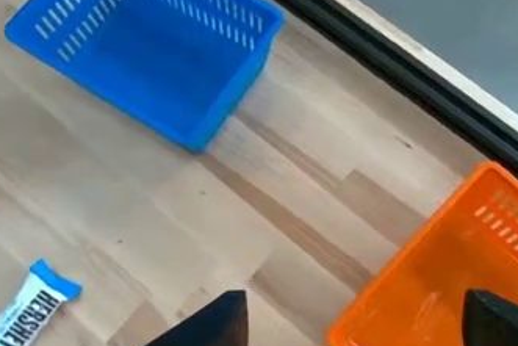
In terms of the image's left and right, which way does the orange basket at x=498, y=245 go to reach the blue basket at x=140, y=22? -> left
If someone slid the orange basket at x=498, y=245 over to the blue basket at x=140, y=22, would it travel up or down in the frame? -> up
